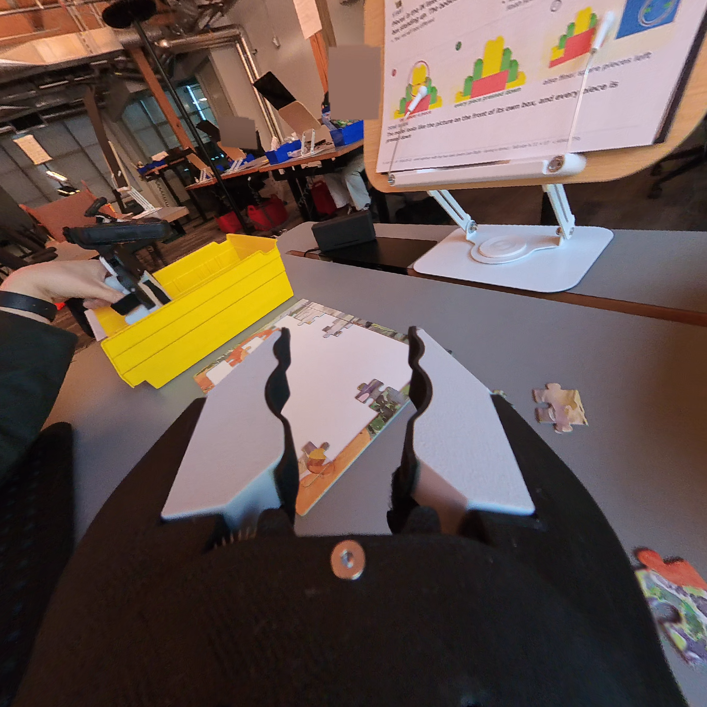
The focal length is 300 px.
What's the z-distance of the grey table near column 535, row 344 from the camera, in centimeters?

29.4 cm

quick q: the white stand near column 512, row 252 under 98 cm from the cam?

yes

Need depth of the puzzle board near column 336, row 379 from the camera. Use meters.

0.342 m

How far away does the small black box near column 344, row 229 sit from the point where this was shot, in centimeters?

61.8 cm

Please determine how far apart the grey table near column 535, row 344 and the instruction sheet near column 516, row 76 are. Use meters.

0.243 m

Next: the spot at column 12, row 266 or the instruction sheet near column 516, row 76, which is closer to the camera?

the instruction sheet near column 516, row 76

